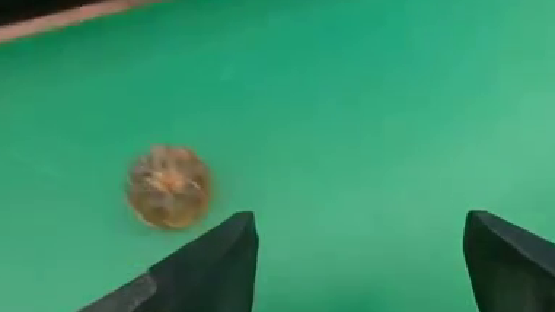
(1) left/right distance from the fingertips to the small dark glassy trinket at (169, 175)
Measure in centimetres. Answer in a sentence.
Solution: Compared with the fingertips, the small dark glassy trinket at (169, 175) sits off to the side by 5.5 centimetres left.
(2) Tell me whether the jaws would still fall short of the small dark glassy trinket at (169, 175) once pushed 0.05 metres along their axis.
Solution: No.
